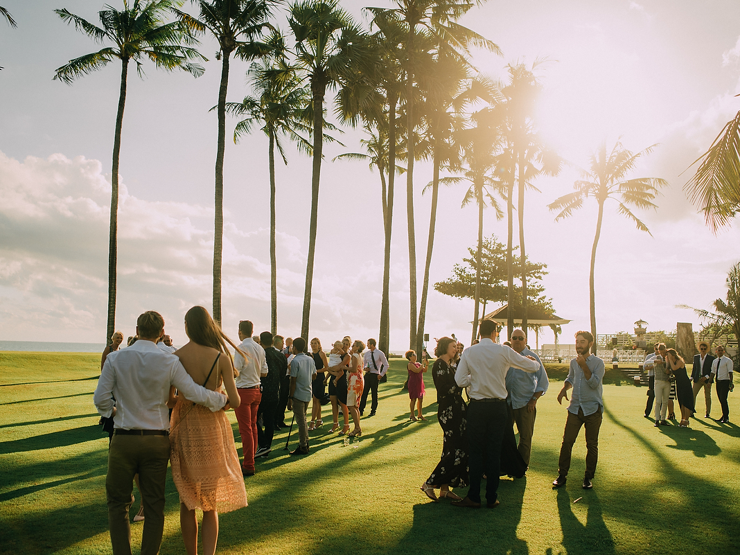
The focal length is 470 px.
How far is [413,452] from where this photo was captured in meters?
8.45

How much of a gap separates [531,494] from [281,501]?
3184 mm

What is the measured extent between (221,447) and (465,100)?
2608cm

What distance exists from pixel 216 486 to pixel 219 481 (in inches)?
1.3

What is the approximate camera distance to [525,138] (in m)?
28.0

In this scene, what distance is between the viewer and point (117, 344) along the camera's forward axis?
29.0 ft

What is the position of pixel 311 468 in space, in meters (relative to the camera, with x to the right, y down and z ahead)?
(-0.90, 2.91, 7.23)

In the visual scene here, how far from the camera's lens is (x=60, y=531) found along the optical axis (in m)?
4.53

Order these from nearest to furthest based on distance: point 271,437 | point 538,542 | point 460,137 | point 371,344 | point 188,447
point 188,447 → point 538,542 → point 271,437 → point 371,344 → point 460,137

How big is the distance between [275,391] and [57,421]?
603 centimetres

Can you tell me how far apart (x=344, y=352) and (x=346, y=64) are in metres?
13.3

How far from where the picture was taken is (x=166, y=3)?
62.4 feet

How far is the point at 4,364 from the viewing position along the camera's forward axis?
22.2 meters

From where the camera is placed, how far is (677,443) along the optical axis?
9.65 m

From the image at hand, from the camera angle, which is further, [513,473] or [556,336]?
[556,336]

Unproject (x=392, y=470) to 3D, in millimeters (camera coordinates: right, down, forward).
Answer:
(335, 2909, 7149)

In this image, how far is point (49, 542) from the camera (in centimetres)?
426

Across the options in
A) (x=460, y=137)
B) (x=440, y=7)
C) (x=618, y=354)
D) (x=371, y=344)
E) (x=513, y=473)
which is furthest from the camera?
(x=618, y=354)

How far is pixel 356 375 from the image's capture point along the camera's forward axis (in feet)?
32.4

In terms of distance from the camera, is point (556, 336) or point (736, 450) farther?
point (556, 336)

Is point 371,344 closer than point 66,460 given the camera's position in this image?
No

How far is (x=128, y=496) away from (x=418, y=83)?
76.8 ft

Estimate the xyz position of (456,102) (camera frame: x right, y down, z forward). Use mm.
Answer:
(4618, -9420, 25601)
